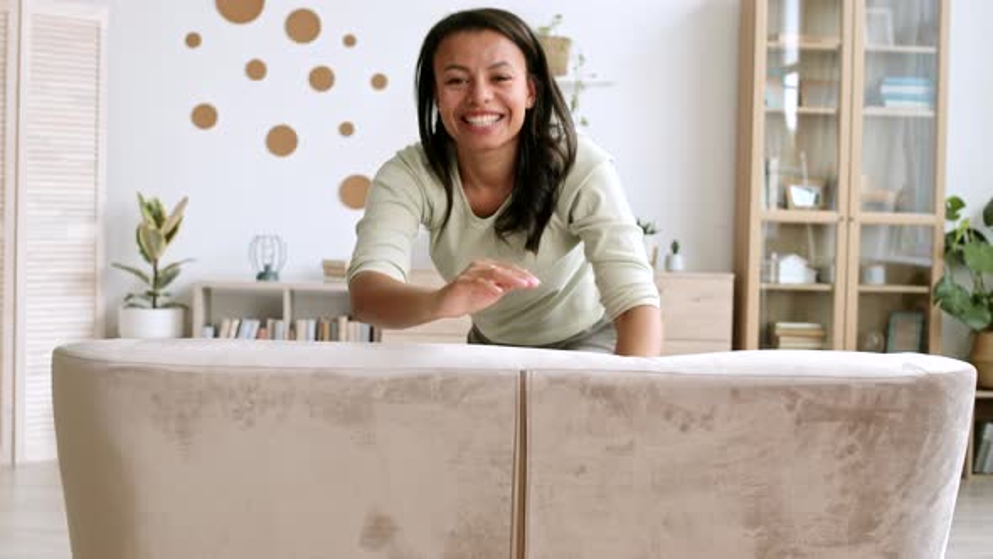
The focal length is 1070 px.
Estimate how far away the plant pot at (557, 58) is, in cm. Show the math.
Endpoints: (555, 35), (556, 76)
Actual span: about 18.3 cm
Apparent span = sqrt((556 - 555)^2 + (76 - 35)^2) = 41 px
Depth = focal length * actual span / apparent span = 1070 * 18.3 / 41 = 477.6 cm
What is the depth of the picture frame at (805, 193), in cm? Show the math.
Endpoints: (785, 195), (821, 195)
Actual span: about 16.2 cm
Apparent span = 821 - 785 = 36 px
Depth = focal length * actual span / apparent span = 1070 * 16.2 / 36 = 481.5 cm
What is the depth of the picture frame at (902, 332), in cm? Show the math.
Endpoints: (904, 311), (904, 352)
Actual span: about 18.3 cm
Apparent span = 352 - 311 = 41 px
Depth = focal length * actual span / apparent span = 1070 * 18.3 / 41 = 477.6 cm
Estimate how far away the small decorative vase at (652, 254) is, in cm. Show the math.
Endpoints: (650, 236), (653, 269)
Actual span: about 14.6 cm
Apparent span = sqrt((653 - 650)^2 + (269 - 236)^2) = 33 px
Depth = focal length * actual span / apparent span = 1070 * 14.6 / 33 = 473.4 cm
